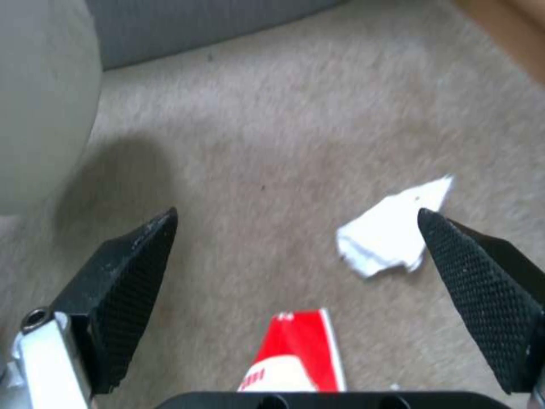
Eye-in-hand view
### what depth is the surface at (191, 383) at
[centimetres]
approx. 26.2 cm

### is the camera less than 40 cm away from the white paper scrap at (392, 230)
yes

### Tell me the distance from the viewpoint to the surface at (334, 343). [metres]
approx. 0.253 m

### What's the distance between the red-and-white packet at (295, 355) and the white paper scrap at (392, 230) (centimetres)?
approx. 13.5 cm

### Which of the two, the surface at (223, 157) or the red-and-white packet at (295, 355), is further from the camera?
the surface at (223, 157)

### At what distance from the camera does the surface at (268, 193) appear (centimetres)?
approx. 35.7 cm

